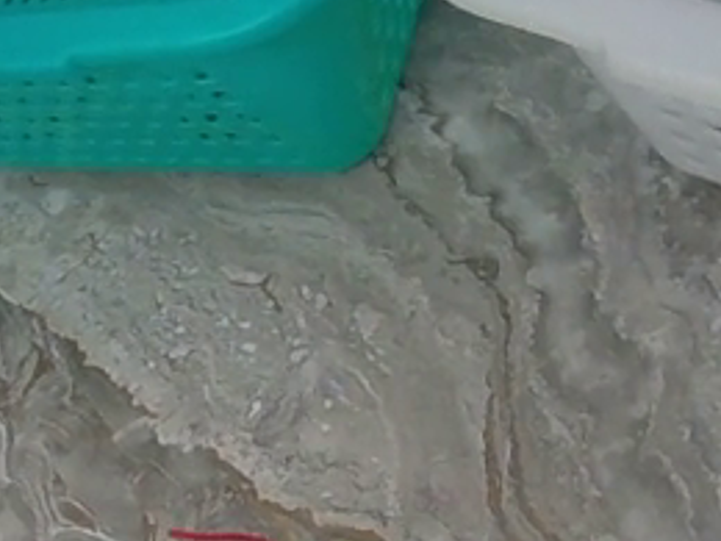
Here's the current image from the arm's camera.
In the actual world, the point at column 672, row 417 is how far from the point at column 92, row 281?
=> Approx. 177 mm
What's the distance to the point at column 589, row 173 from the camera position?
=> Approx. 302 mm
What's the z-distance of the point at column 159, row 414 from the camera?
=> Approx. 306 mm
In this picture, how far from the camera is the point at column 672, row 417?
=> Approx. 262 mm
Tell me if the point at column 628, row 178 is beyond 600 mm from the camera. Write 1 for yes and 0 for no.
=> 0
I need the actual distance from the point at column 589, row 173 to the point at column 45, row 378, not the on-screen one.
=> Approx. 168 mm
